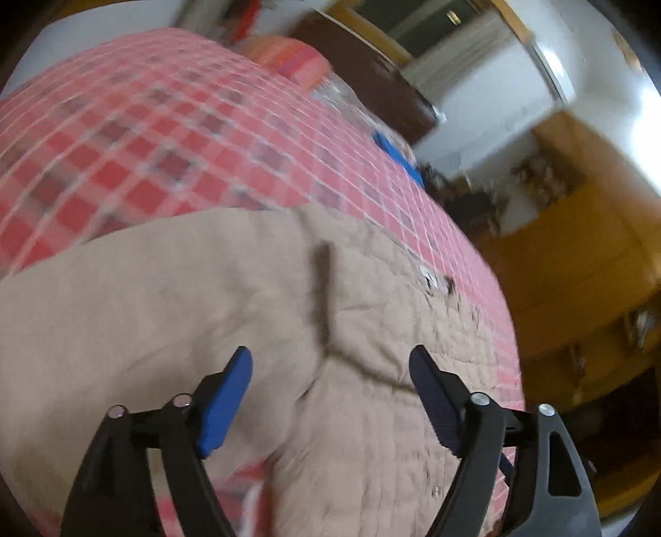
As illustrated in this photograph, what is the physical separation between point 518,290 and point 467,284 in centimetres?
154.3

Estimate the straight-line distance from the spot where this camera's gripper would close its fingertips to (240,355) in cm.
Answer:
5.0

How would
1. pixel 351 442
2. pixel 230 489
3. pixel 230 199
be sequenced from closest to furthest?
pixel 230 489, pixel 351 442, pixel 230 199

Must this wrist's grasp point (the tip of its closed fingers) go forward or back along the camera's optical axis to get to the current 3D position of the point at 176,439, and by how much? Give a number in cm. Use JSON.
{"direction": "back", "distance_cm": 8.0}

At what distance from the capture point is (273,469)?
0.438 ft

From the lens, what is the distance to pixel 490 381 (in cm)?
41.5

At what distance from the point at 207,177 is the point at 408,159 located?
227.8cm

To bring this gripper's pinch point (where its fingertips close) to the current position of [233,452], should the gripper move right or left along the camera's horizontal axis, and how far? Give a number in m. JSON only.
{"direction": "left", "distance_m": 0.058}

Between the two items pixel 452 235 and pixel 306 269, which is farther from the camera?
pixel 452 235

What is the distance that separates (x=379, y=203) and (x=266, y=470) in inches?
16.23

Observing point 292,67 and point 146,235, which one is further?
point 292,67

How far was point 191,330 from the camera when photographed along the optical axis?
0.427ft

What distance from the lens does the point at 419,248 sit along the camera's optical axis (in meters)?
0.450

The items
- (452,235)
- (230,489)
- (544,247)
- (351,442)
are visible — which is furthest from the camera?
(544,247)

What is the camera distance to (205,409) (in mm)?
65

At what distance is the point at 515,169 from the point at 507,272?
1.696 metres

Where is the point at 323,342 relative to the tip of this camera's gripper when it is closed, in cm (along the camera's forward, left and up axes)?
(6.4, 0.6, -1.1)

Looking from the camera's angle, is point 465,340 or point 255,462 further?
point 465,340

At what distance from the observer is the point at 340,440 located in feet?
0.546

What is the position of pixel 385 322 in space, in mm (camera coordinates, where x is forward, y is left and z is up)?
(264, -57, -41)

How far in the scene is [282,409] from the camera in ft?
0.479

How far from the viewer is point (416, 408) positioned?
0.244m

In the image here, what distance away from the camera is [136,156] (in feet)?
0.525

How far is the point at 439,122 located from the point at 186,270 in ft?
9.385

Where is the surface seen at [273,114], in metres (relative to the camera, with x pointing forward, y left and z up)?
(0.340, 0.095, 0.276)

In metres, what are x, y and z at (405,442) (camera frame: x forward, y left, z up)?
(0.211, -0.073, -0.160)

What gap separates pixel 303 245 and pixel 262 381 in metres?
0.130
